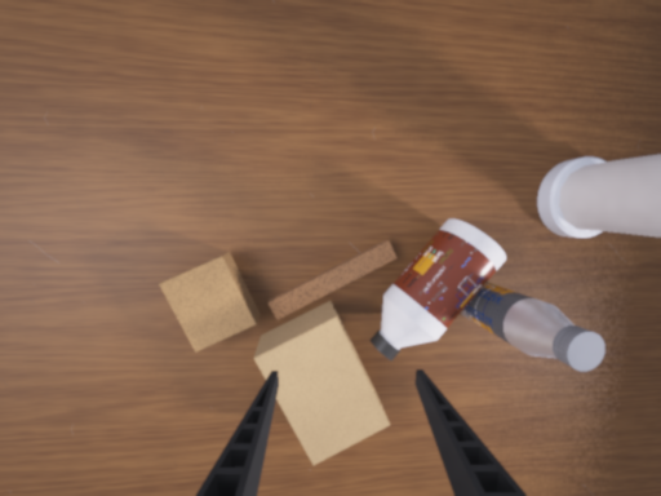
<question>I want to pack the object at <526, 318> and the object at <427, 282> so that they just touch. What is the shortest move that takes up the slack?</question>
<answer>0.009 meters</answer>
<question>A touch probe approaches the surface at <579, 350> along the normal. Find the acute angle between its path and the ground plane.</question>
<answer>90°</answer>
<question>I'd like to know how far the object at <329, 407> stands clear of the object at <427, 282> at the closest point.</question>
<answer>0.019 meters</answer>
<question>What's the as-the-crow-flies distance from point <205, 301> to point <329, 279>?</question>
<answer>0.126 meters</answer>
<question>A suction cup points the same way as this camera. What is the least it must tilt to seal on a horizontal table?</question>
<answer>9°</answer>
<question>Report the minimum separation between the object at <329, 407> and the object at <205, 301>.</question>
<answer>0.021 meters</answer>
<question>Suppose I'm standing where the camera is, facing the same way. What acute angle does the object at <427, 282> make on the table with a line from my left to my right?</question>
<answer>50°</answer>
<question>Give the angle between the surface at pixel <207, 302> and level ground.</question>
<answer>0°</answer>
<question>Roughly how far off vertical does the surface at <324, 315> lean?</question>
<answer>1°</answer>
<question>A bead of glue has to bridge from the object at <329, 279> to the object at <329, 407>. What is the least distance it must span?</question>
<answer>0.010 meters</answer>
